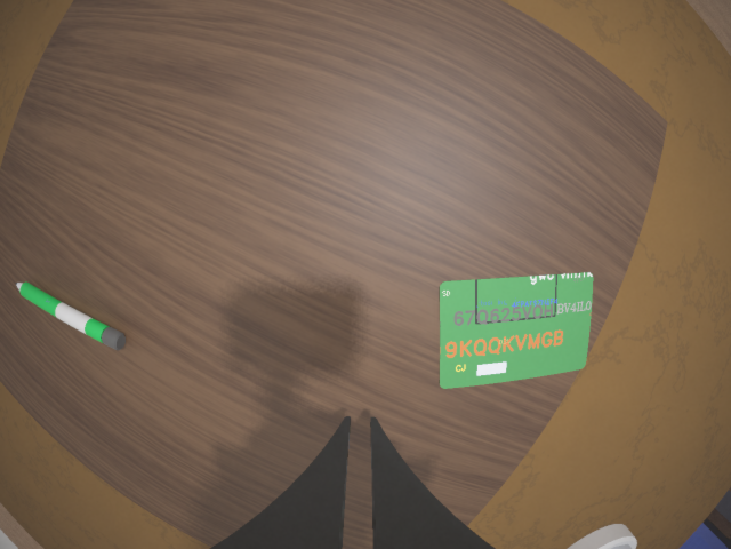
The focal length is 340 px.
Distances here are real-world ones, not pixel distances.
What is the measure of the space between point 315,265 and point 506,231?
9.1 centimetres

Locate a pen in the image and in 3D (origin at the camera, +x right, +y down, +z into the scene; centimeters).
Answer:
(73, 317), at (-17.6, 2.6, 15.0)

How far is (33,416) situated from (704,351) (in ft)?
1.790

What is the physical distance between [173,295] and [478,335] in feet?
0.510

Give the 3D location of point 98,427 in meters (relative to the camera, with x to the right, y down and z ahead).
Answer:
(-0.189, 0.108, 0.170)

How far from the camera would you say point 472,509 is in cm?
17.0

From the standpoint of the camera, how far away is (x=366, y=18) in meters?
0.138

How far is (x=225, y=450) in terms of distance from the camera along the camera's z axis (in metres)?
0.167

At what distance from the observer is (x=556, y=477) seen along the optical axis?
0.552 ft

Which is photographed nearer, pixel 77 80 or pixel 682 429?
pixel 77 80

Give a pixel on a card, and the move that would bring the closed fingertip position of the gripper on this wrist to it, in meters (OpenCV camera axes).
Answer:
(513, 327), offset (0.075, -0.039, 0.012)

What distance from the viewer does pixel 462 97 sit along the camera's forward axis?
0.142 metres

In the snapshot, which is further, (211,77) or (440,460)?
(440,460)

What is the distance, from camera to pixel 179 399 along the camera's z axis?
164 millimetres

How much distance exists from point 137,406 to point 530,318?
0.760 ft

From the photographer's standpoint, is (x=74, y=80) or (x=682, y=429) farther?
(x=682, y=429)

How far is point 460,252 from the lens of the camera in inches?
5.96

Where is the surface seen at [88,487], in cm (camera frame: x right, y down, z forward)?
(-24.1, 18.5, 18.2)

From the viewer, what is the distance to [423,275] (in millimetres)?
153
